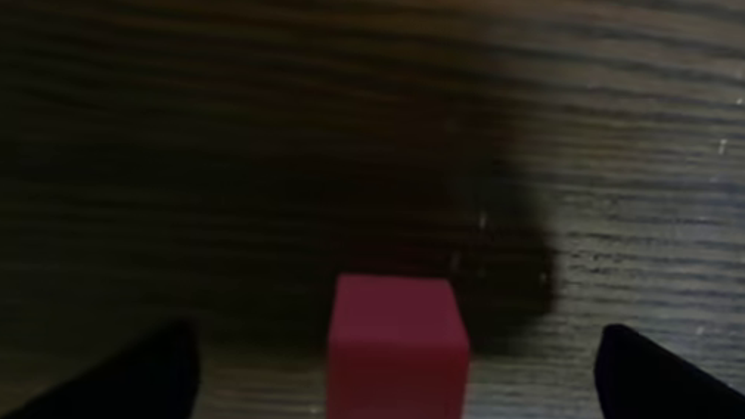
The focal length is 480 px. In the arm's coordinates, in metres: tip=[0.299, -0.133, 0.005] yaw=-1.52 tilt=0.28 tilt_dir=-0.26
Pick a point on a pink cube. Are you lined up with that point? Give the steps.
Pink cube: pixel (396, 353)
Spot straight below the gripper: (393, 352)
Error right in the picture ≈ 0.000 m
Error up in the picture ≈ 0.010 m
Picture right, in the arm's axes = (cos(yaw), sin(yaw)) = (cos(-1.52), sin(-1.52)) = (0.051, -0.999)
Picture up, in the arm's axes = (-sin(yaw), cos(yaw)) = (0.999, 0.051)
Move = error right · picture right + error up · picture up = 0.000 · (0.051, -0.999) + 0.010 · (0.999, 0.051) = (0.010, 0.001) m
Goal = tip + move = (0.299, -0.133) + (0.010, 0.001) = (0.309, -0.132) m
Distance to move = √(0.010² + 0.001²) = 0.010 m
Lined up (within 0.02 m)? 0.010 < 0.02, so yes
